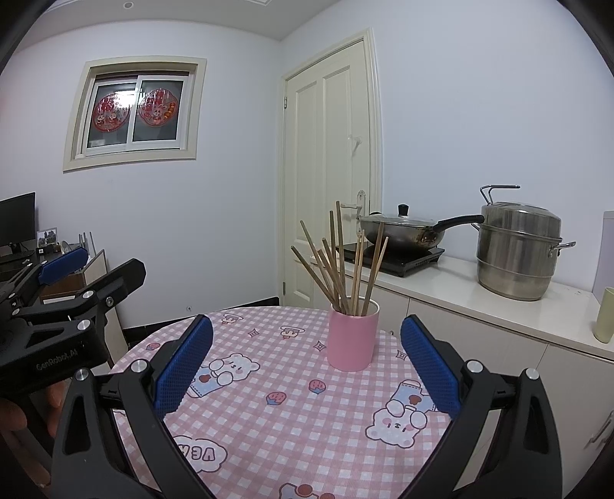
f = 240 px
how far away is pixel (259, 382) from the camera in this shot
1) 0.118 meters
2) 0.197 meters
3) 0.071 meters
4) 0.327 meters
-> 4
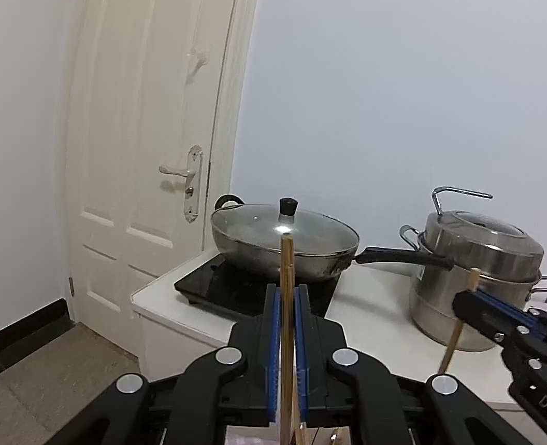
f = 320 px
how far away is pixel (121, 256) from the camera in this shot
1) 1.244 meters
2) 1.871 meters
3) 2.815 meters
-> 1
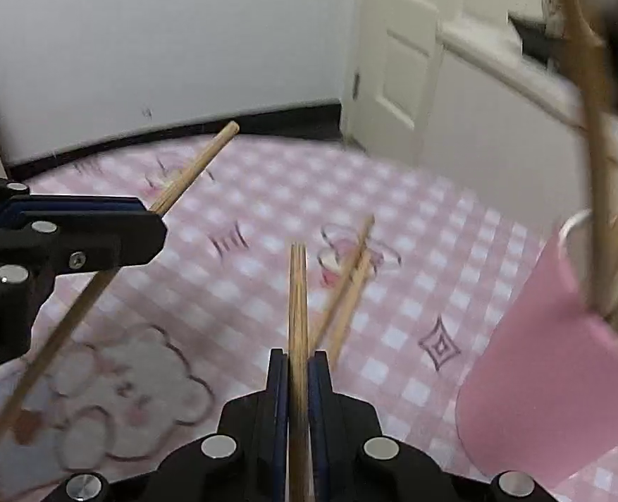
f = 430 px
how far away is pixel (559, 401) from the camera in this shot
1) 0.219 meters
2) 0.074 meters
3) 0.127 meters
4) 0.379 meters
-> 3
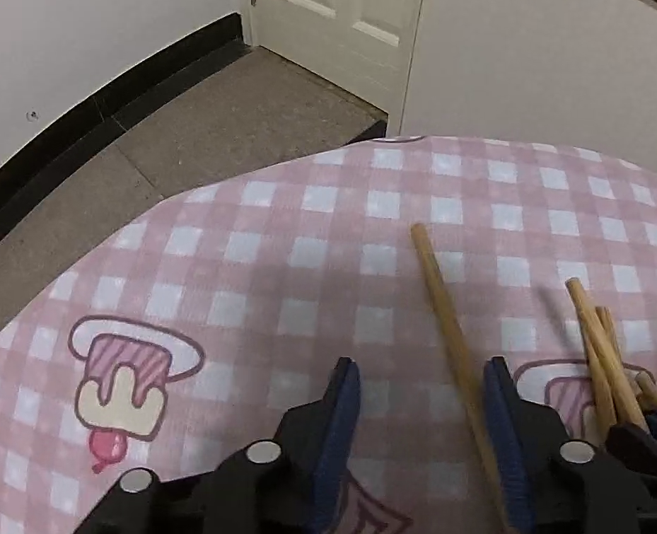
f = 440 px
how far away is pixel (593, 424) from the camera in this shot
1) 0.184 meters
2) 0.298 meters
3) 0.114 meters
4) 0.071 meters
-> 3
